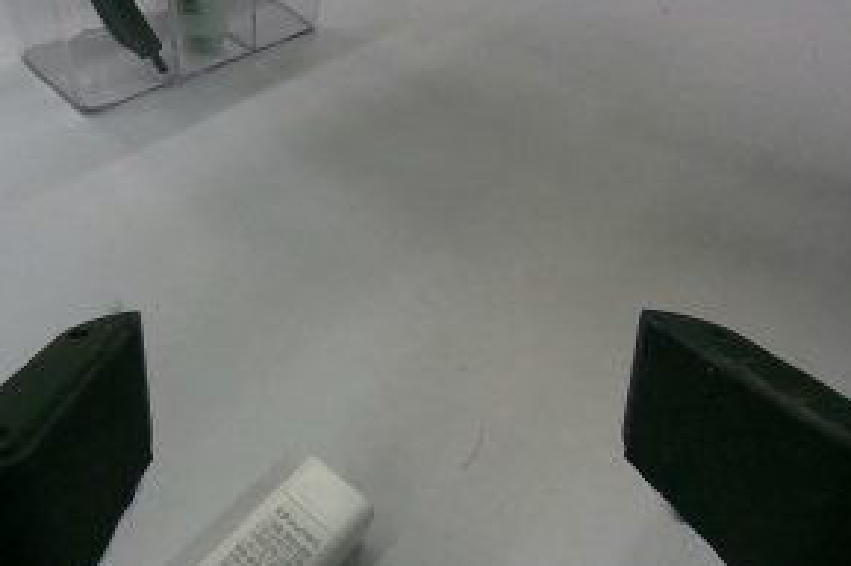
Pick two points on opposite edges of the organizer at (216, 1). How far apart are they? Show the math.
Real span: about 12.9 cm
Edge pixels: (16, 29), (310, 29)
Apparent span = 310 - 16 = 294 px
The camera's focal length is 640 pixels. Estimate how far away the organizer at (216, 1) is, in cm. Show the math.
Depth = focal length * real span / apparent span = 640 * 12.9 / 294 = 28.1 cm
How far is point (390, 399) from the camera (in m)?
0.182
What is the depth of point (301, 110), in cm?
27.0
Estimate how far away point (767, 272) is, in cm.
23.4
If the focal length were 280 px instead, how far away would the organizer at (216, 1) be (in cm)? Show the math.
Depth = focal length * real span / apparent span = 280 * 12.9 / 294 = 12.3 cm
